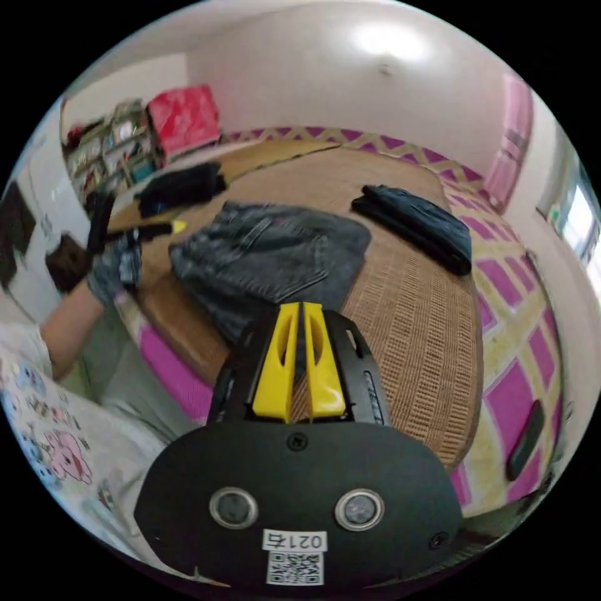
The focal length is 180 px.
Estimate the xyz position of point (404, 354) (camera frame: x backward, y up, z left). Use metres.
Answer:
(-0.240, -0.074, -0.155)

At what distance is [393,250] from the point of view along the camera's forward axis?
0.370m

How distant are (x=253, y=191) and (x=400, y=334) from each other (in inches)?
26.29

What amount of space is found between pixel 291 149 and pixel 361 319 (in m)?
1.592

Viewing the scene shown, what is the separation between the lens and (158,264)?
1.212ft

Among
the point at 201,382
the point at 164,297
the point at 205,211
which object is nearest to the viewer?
the point at 201,382

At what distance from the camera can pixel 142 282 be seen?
1.113ft

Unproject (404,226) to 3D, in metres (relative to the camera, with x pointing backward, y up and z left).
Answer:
(-0.388, 0.203, -0.262)

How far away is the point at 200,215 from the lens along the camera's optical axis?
0.497 m

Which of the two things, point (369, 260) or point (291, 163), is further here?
point (291, 163)

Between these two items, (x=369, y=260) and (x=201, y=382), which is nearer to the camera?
(x=201, y=382)

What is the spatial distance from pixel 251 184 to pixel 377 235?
56.7 centimetres

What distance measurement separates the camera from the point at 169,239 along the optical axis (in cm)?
42.8

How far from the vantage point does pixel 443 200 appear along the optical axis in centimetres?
64.9

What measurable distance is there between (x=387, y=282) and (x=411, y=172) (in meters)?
1.256

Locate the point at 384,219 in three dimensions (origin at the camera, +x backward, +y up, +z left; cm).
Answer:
(-41.7, 23.0, -21.9)

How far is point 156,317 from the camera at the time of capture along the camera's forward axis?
28.4cm

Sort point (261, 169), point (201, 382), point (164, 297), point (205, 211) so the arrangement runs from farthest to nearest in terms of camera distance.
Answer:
1. point (261, 169)
2. point (205, 211)
3. point (164, 297)
4. point (201, 382)

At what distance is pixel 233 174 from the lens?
0.753 m

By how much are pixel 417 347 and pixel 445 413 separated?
0.116 m

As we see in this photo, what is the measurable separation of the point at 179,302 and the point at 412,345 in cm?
42.6

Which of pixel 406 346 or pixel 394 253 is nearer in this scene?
pixel 406 346

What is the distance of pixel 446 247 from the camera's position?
327mm
